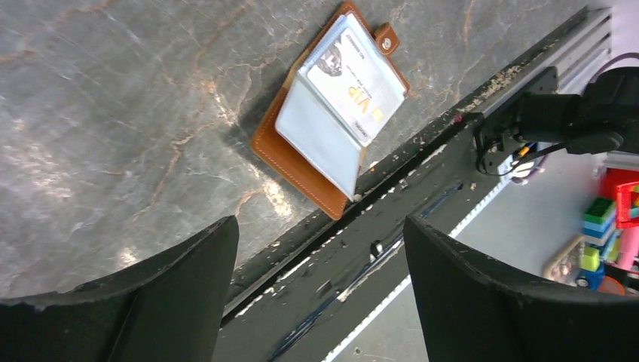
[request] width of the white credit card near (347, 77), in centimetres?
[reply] About 5.8 centimetres
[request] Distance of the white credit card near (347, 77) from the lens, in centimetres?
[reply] About 27.3 centimetres
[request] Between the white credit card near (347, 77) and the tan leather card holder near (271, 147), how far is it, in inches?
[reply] About 3.7 inches
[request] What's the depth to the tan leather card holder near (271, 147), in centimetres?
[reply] About 23.1 centimetres
